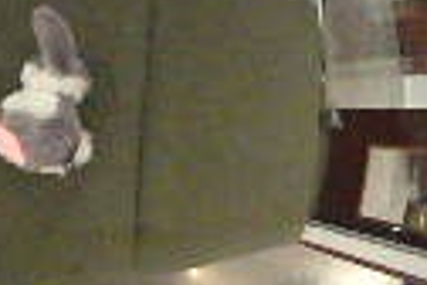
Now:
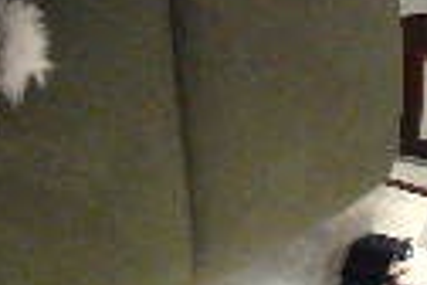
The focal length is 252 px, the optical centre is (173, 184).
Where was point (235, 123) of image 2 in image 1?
[162, 192]
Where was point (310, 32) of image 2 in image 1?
[218, 145]
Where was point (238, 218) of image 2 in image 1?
[160, 242]
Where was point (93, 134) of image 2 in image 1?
[95, 186]
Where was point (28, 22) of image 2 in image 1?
[85, 147]
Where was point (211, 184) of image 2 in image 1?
[146, 220]
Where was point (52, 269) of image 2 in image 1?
[62, 244]
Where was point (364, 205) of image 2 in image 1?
[310, 272]
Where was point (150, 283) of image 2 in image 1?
[107, 265]
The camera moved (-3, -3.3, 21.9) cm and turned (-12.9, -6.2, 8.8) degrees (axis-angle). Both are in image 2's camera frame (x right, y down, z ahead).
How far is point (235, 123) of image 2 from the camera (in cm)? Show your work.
Match in image 1: (162, 192)
Lens distortion: small
Corrected for the turn = (162, 192) rotated by (12.9, 6.2, -8.8) degrees = (186, 134)
Parallax in x = 186 − 235 = -49 px
Pixels from centre = 186 − 173 = 13 px
Depth = (focal length × move right − pixels from centre × move ahead) / parallax = (252 × (-3) − 13 × 21.9) / (-49) = (-756 − 284.7) / (-49) = -1040.7 / (-49) = 21.2 cm
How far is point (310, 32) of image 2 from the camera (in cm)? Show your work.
Match in image 1: (218, 145)
Lens distortion: too large to triangulate
Depth by eye ≈ 22.6 cm
